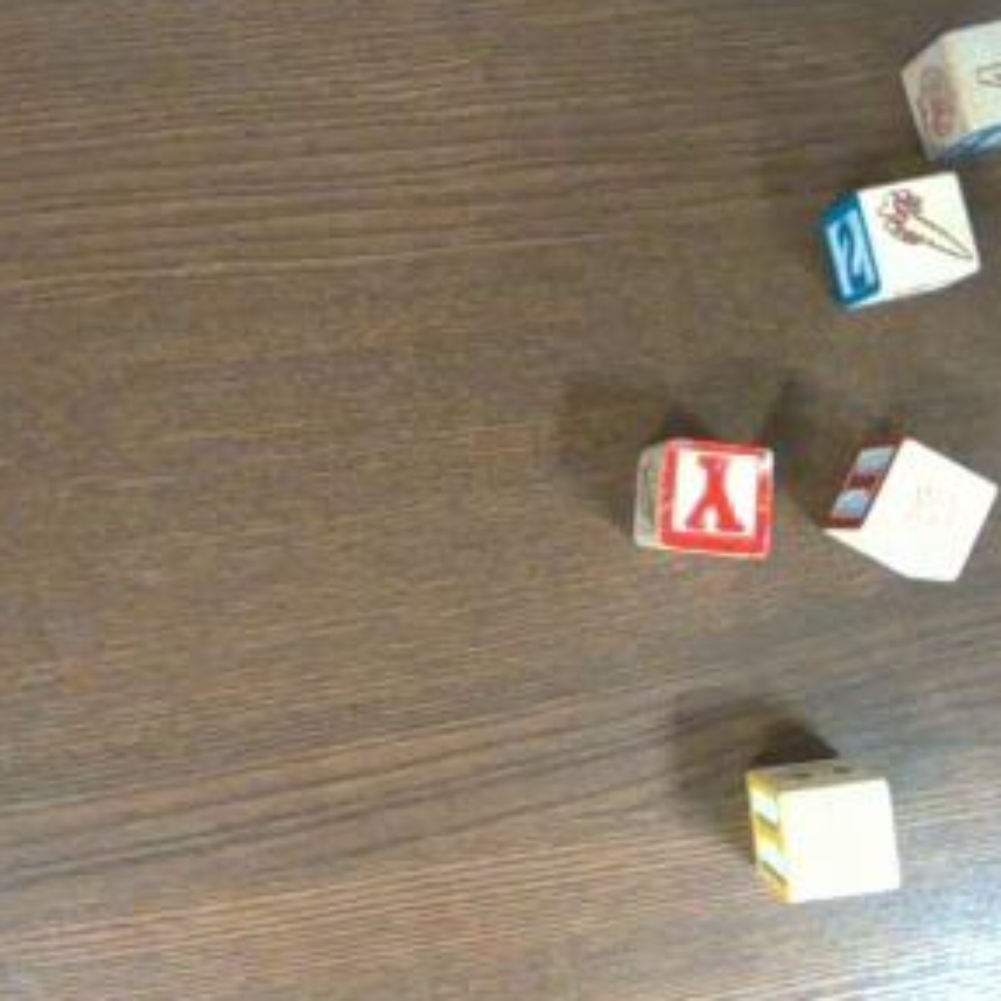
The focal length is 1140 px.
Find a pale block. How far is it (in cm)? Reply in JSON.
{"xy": [824, 824], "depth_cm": 30.4}
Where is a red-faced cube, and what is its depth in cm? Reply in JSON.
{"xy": [705, 481], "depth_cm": 31.1}
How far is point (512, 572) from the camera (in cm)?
33.7
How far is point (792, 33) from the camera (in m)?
0.359
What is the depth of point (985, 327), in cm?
35.4
